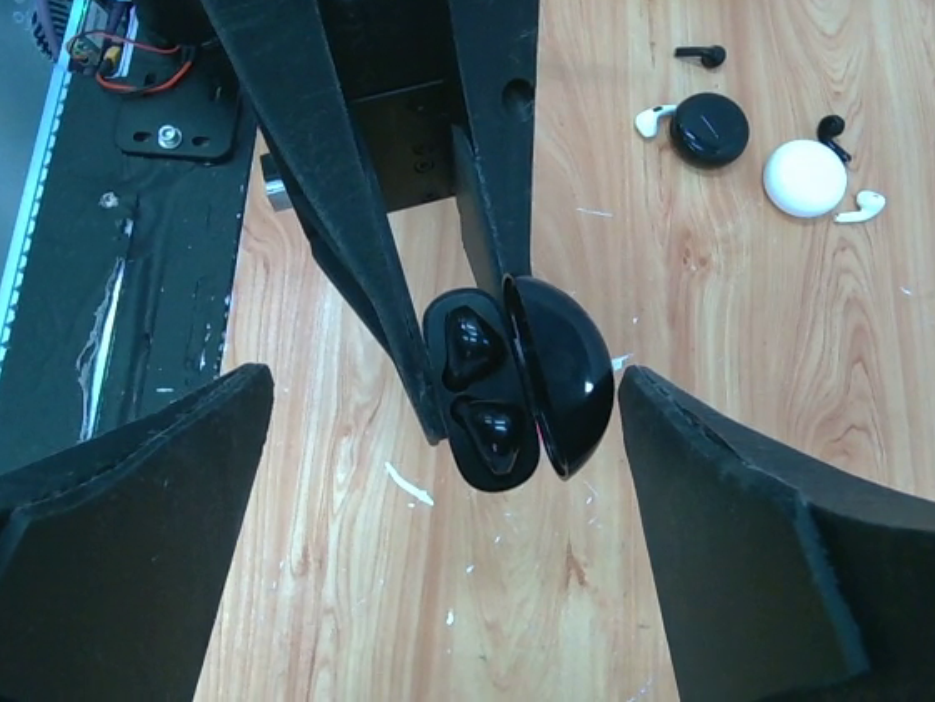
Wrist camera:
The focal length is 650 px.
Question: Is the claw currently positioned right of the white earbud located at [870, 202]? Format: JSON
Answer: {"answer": false}

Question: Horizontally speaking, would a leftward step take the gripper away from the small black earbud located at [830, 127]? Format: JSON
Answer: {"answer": true}

